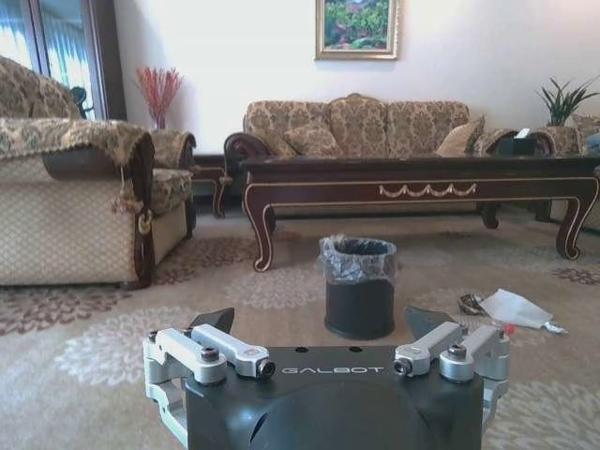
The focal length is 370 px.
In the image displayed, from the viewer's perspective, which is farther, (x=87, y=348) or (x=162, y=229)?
(x=162, y=229)

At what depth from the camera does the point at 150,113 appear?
10.891 ft

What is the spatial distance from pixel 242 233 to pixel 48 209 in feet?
3.982

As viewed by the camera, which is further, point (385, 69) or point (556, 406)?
point (385, 69)

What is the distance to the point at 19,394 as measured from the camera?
2.880 feet

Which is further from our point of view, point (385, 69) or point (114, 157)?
point (385, 69)

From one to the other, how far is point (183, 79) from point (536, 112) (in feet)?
11.439

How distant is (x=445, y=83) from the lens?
359.2 centimetres

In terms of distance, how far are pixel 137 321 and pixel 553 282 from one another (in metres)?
1.632

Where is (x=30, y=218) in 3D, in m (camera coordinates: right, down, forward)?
(-1.015, -0.043, 1.373)

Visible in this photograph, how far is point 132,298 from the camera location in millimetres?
1426

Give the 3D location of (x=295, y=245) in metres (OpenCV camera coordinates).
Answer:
(-0.034, 0.087, 2.168)

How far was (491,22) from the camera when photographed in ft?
11.461

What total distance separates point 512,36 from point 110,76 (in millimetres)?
3730

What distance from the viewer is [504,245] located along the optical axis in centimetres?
209.7

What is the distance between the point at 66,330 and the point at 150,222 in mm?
516

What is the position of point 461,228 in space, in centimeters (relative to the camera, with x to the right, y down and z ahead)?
(108.9, -1.4, 250.7)

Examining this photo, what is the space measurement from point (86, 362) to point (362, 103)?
301.0 centimetres

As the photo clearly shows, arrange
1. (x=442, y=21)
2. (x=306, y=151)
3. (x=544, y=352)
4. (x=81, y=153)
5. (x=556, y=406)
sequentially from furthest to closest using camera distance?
(x=442, y=21)
(x=306, y=151)
(x=81, y=153)
(x=544, y=352)
(x=556, y=406)

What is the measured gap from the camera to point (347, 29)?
342.5cm

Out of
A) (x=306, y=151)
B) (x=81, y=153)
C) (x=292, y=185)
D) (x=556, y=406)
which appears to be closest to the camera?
(x=556, y=406)

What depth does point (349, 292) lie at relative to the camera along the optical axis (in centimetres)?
107.3

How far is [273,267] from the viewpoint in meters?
1.774
